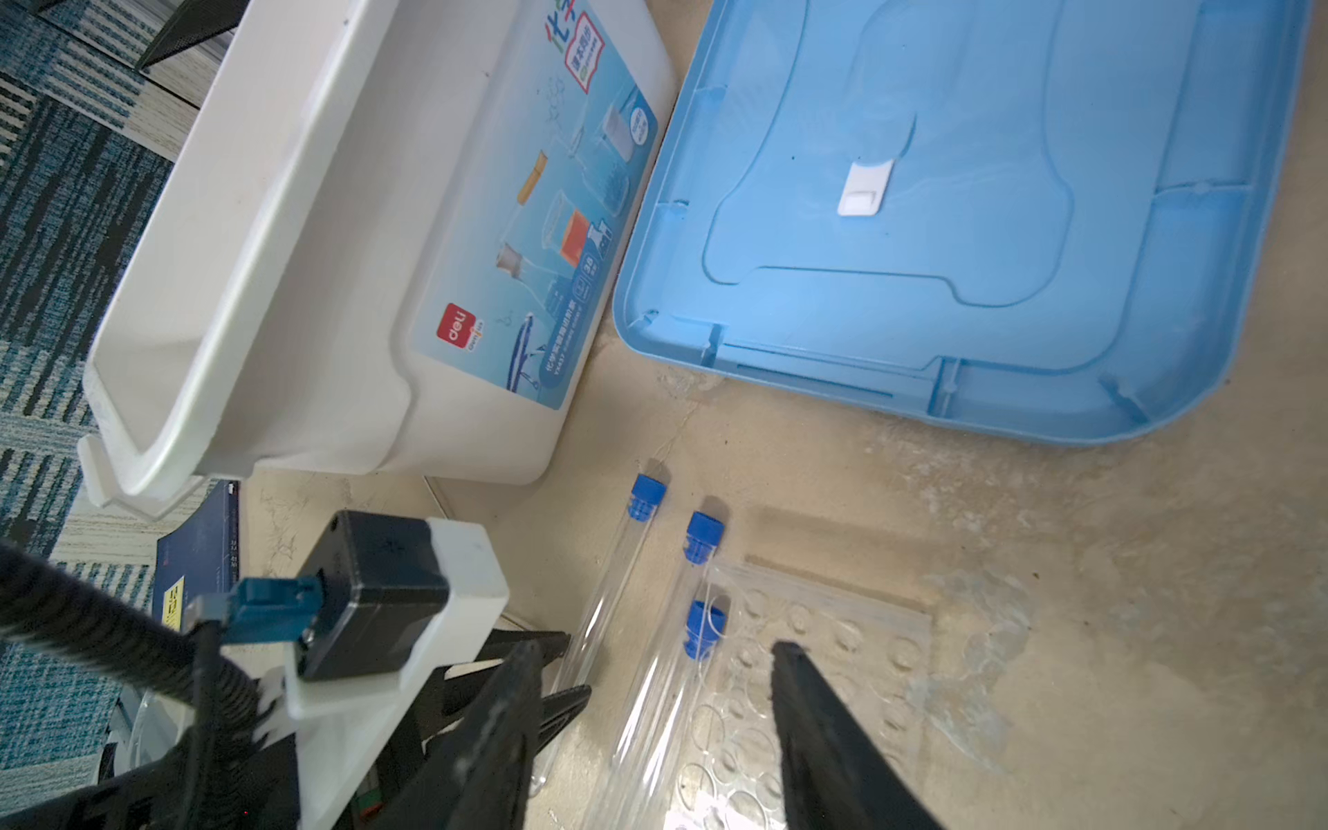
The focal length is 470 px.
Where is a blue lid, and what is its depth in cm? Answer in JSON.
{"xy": [1048, 148], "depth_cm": 18.4}
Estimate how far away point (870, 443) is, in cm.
19.8
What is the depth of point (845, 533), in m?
0.194
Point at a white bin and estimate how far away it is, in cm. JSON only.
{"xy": [384, 234], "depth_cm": 17.5}
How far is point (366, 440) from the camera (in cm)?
19.0
